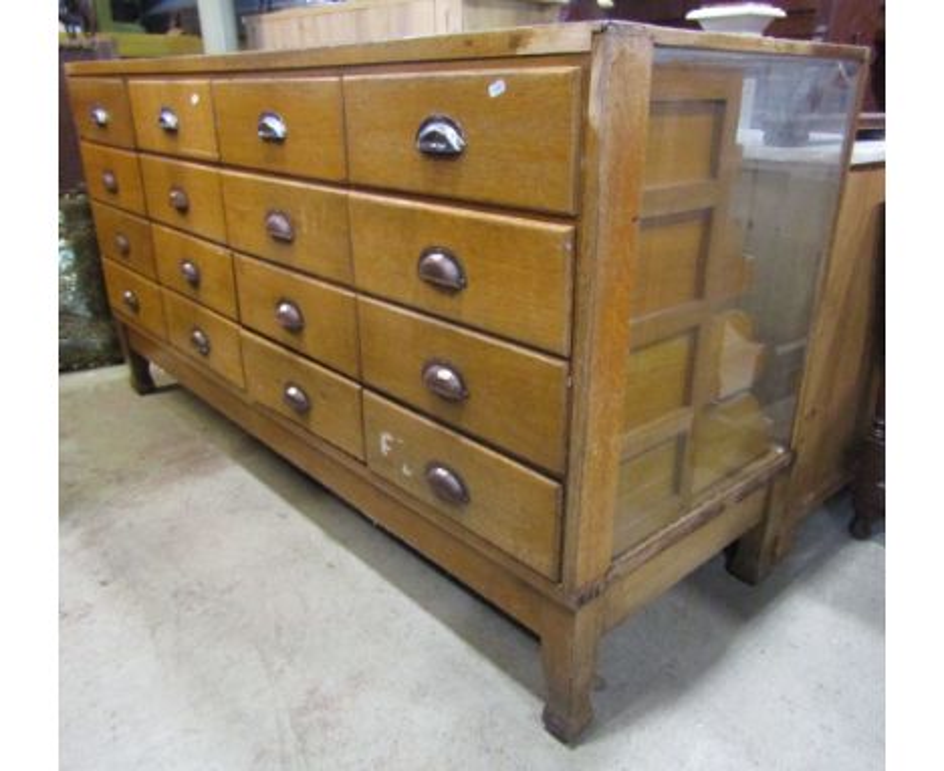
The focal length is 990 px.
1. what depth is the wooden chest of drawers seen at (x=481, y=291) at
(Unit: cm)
157 cm
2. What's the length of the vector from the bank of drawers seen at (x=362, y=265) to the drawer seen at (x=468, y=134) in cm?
40 cm
